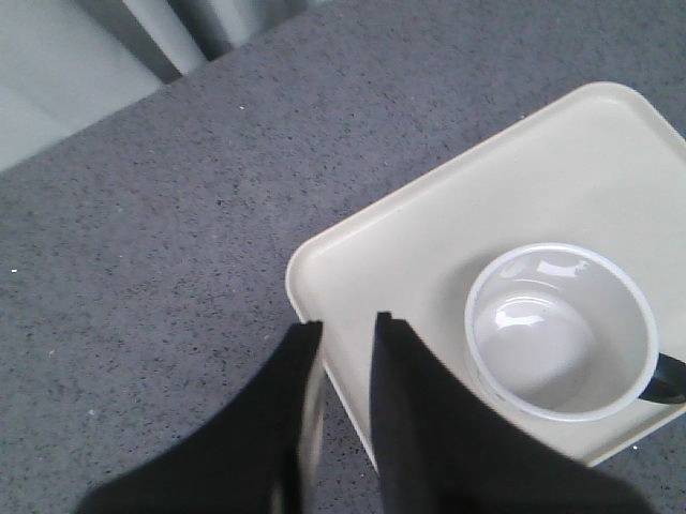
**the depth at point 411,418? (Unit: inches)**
around 3.2 in

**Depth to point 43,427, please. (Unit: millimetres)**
around 388 mm

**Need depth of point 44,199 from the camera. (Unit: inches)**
around 18.1 in

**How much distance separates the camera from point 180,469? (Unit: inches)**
around 2.5 in

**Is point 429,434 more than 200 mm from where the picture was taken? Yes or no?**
no

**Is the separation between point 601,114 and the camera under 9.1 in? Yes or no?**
no

